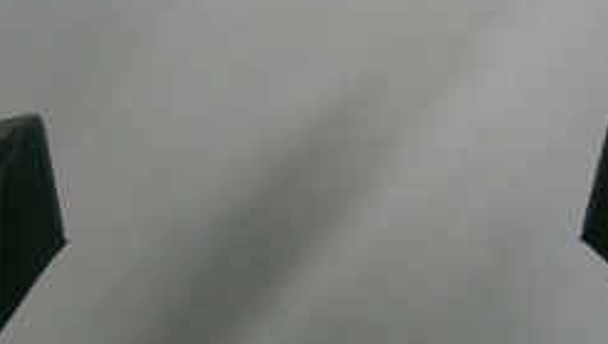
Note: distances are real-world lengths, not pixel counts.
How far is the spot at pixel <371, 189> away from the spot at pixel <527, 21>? 68 mm
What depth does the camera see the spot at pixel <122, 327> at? 152 mm
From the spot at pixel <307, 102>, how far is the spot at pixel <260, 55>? 19 mm
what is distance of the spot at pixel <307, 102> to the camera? 152 mm
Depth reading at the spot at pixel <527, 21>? 158 mm
